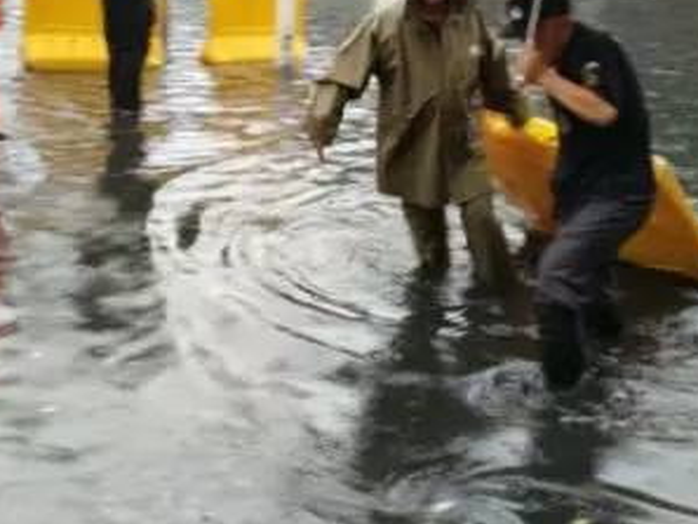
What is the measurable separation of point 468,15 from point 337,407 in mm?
1743

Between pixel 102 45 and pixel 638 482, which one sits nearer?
pixel 638 482

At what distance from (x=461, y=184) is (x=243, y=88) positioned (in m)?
6.07

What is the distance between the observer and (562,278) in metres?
5.11

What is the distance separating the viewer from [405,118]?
19.9 feet

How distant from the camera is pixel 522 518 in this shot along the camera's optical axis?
432cm

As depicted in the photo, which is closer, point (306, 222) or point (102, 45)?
point (306, 222)

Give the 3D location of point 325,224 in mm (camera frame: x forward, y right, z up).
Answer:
(7635, -115, 187)

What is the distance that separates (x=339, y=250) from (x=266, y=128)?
10.6ft

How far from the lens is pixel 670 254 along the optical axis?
6.65 metres

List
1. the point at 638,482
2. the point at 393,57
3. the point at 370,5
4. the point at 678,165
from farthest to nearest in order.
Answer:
the point at 370,5, the point at 678,165, the point at 393,57, the point at 638,482

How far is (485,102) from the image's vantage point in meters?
6.20

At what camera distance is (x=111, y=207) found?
306 inches

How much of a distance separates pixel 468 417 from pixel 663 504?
86cm

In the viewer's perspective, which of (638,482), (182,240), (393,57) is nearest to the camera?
(638,482)

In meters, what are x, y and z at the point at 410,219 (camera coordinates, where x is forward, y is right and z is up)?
(6.54, 0.26, 0.18)

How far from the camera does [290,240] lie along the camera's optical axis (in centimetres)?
731

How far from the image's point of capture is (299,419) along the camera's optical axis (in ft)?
16.6

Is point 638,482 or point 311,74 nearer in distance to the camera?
point 638,482

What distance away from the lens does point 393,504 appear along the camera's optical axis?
4428mm

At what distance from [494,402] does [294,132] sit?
5.16 m

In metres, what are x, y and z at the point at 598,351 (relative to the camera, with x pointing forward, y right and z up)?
(5.80, 0.94, -0.34)

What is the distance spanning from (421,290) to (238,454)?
1958mm
